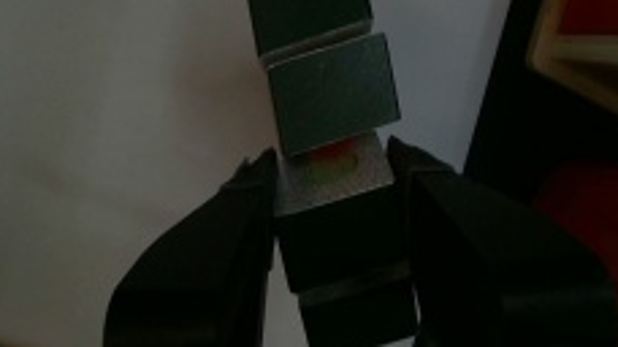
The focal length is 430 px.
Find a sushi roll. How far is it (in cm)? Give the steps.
Pixel: (326, 82)
Opposite edges: (275, 113), (391, 76)
Apparent size = √((391 - 275)² + (113 - 76)²) = 122 px
Actual size ≈ 3.2 cm
Depth = focal length × actual size / apparent size = 430 × 3.2 / 122 = 11.3 cm
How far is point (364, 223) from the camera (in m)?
0.109
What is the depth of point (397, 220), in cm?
11.1
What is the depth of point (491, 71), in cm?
23.5
